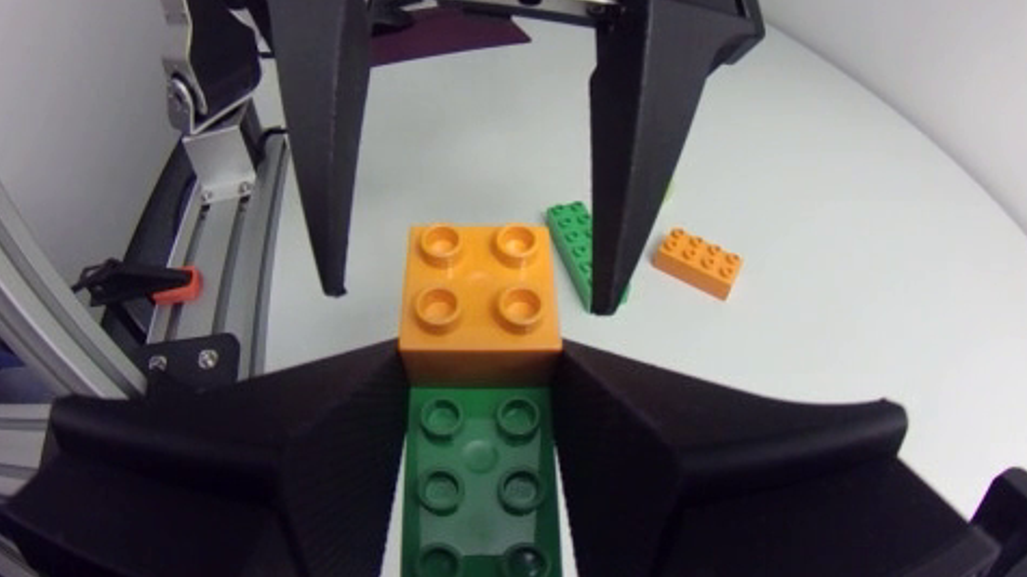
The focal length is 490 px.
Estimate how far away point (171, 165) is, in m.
1.940
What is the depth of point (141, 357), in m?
0.256
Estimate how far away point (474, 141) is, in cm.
50.9
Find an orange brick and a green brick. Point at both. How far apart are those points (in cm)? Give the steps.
Orange brick: pixel (478, 310), depth ≈ 10.1 cm
Green brick: pixel (478, 554), depth ≈ 8.2 cm
Offset across the image ≈ 4.8 cm
Depth offset = 10.1 - 8.2 = 1.9 cm
Total distance = √(offset across the image² + depth offset²) = √(4.8² + 1.9²) = 5.2 cm
